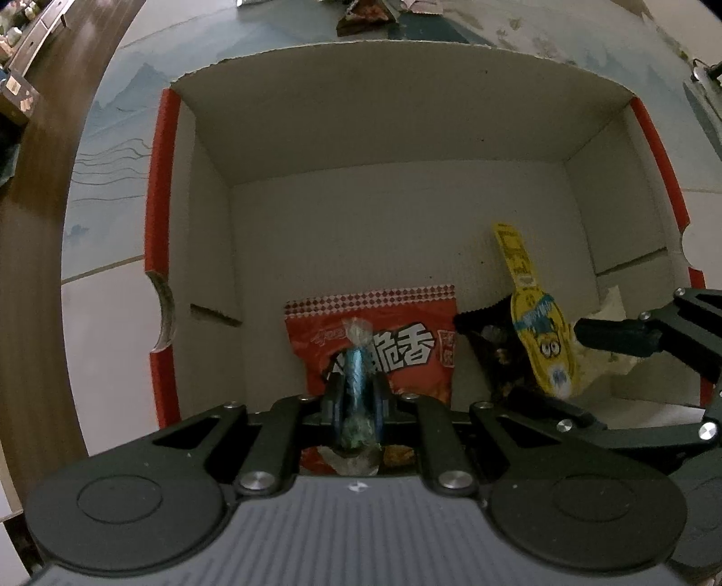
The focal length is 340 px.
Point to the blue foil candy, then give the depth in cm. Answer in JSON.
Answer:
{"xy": [357, 374], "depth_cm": 14.0}

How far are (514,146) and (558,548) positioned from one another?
24.4cm

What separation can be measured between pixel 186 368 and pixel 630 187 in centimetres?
27.3

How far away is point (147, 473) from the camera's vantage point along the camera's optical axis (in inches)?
2.12

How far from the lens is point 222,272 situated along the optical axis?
0.583 feet

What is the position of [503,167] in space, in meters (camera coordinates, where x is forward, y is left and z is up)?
(0.226, -0.111, 0.102)

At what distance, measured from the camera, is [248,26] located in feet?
0.797

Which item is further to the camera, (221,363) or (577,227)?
(577,227)

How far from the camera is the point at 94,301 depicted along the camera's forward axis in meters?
0.201

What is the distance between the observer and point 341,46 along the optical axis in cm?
11.8

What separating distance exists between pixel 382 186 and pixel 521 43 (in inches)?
10.53

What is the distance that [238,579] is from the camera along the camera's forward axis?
3.4 cm

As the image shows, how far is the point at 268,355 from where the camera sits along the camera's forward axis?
0.662 ft

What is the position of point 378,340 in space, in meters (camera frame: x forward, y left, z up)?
(0.182, -0.011, -0.021)

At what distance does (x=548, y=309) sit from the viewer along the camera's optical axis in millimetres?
179

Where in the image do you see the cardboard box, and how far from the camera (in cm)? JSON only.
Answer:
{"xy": [406, 148], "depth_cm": 20.6}

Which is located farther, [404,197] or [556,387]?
[404,197]

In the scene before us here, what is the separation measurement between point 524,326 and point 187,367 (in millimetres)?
166

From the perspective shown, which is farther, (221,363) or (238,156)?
(238,156)
